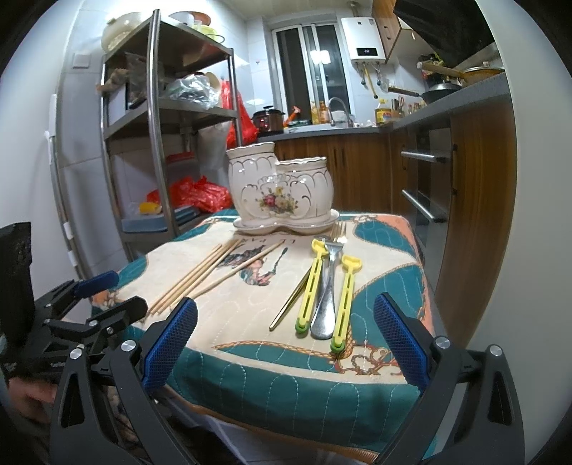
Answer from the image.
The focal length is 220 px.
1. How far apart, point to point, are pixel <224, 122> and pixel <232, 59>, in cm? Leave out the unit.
36.5
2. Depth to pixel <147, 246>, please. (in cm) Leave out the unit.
82.2
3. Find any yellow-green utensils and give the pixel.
<309, 291>
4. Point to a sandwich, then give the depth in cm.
not in the image
